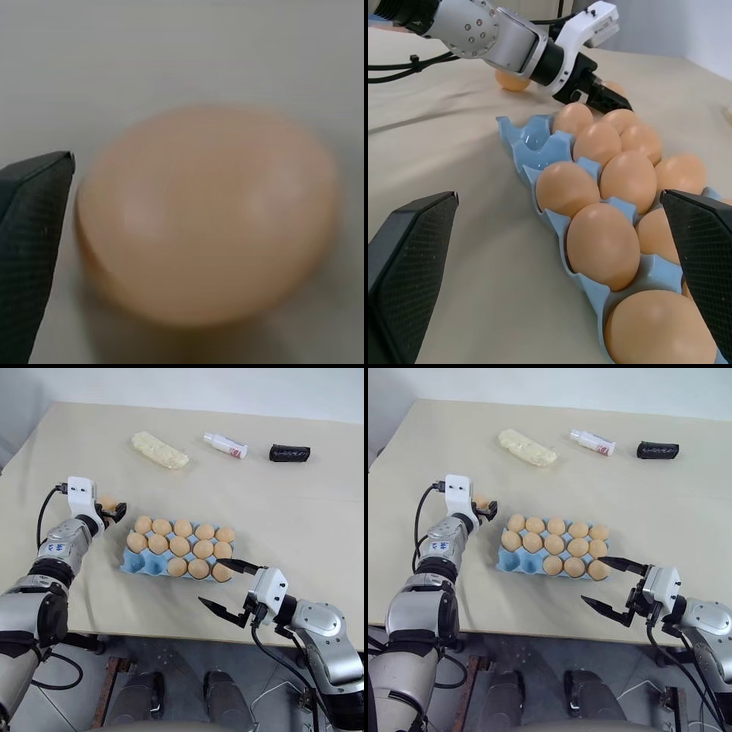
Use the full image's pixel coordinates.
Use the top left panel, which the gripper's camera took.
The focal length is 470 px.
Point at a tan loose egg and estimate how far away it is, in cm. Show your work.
Position in the image: (206, 209)
Edge pixels: (76, 217), (337, 217)
Size in the image = 337 - 76 = 261 px
Physical size ≈ 5.1 cm
Distance = focal length · physical size / size in the image = 470 · 5.1 / 261 = 9.2 cm
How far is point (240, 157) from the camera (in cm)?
9.3
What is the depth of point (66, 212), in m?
0.095
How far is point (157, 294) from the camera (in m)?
0.081
